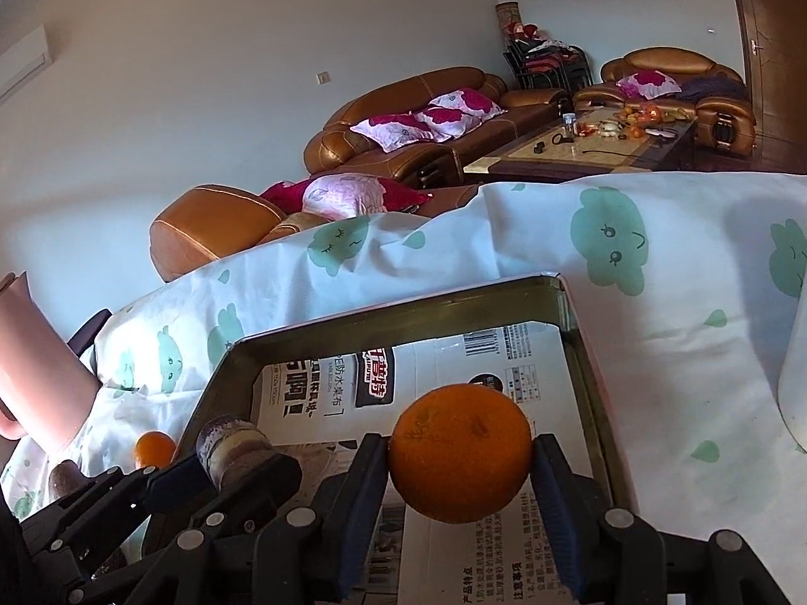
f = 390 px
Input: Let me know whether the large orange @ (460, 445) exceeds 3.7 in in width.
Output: no
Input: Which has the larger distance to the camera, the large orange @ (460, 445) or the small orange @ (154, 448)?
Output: the small orange
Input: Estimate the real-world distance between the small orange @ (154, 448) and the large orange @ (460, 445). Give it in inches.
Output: 8.8 in
